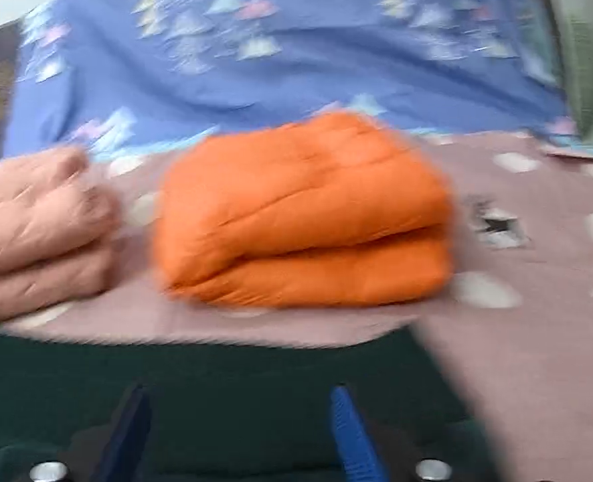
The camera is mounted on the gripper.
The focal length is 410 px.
- At which pixel can you see the blue tree-print sheet, and how far away, in cm?
- (282, 45), 88.5 cm
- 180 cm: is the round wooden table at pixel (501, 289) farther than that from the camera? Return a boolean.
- I don't see the round wooden table anywhere in the frame.
- Checking: how far is the orange puffer at pixel (303, 225) from my camera right now? Tell me briefly.
- About 28.9 cm.
